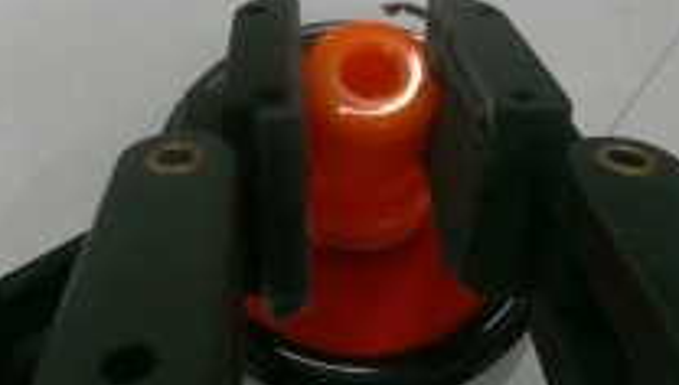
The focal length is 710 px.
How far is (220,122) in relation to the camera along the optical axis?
80 mm

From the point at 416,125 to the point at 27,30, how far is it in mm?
86

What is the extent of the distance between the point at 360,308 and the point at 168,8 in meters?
0.08

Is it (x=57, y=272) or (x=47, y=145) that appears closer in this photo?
(x=57, y=272)

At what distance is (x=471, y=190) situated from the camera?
83 mm

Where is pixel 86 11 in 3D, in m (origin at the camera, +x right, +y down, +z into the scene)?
(-0.052, -0.037, 0.142)

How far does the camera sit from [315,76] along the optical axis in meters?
0.10

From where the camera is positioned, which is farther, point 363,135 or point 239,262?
point 363,135

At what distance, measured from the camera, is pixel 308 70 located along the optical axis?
0.10 metres

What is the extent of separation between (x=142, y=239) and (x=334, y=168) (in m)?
0.04

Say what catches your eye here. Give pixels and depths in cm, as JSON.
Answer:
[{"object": "round black ink pad case", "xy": [390, 360], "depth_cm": 10.6}, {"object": "orange knob-shaped stamp", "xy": [363, 158], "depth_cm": 10.0}]

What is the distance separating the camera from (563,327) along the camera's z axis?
0.07m

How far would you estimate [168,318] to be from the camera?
54 millimetres

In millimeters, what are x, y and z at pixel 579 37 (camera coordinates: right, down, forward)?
(50, -33, 148)

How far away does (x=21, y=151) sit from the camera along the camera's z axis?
128 mm

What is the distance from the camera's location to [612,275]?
0.208 feet

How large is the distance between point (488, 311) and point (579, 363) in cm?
3.8

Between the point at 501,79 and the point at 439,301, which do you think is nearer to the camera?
the point at 501,79
